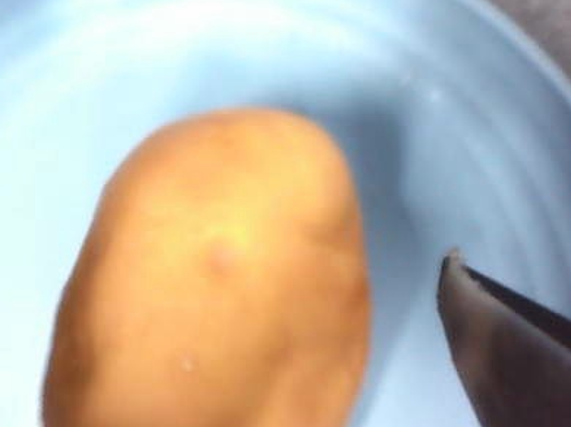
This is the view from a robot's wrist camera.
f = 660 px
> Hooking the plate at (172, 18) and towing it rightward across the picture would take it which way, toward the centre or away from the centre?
toward the centre
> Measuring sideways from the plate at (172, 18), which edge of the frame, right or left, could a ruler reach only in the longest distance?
right
